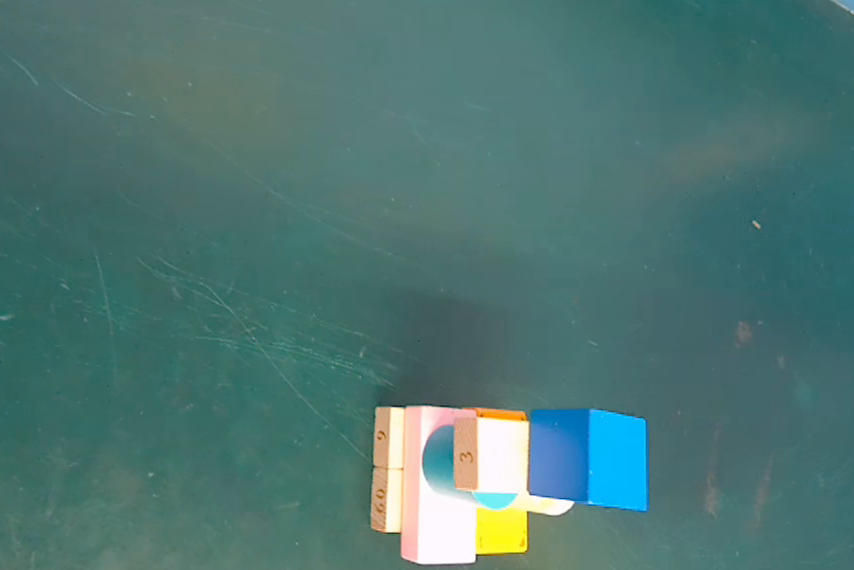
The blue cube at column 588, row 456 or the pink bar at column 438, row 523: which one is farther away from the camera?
The pink bar.
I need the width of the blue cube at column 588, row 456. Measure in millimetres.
About 41 mm, judging by the image.
